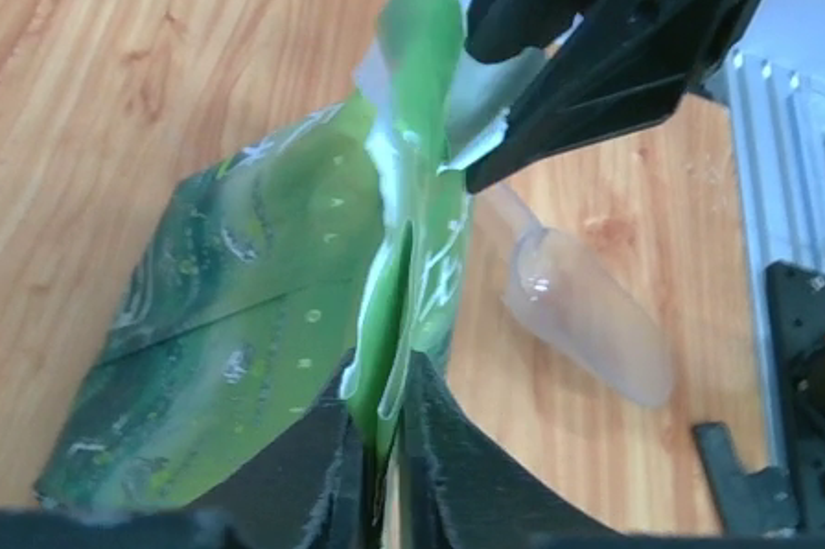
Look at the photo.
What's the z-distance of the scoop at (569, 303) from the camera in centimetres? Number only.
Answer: 50.4
